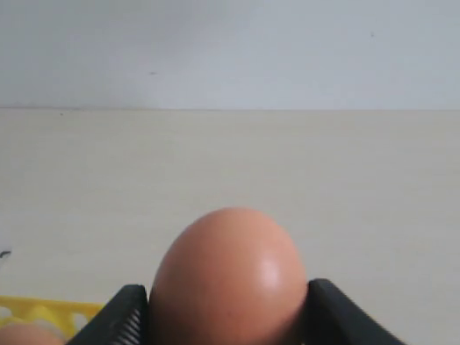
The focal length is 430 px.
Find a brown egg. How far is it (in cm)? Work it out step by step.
Location: (230, 289)
Edge pixels: (149, 305), (300, 319)
Size in the image = sqrt((300 - 149)**2 + (319 - 305)**2) = 152 px
Actual size ~ 3.8 cm
Distance = focal length * actual size / size in the image = 430 * 3.8 / 152 = 10.8 cm
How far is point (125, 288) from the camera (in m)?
0.113
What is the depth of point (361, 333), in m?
0.087
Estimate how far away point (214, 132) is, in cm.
42.8
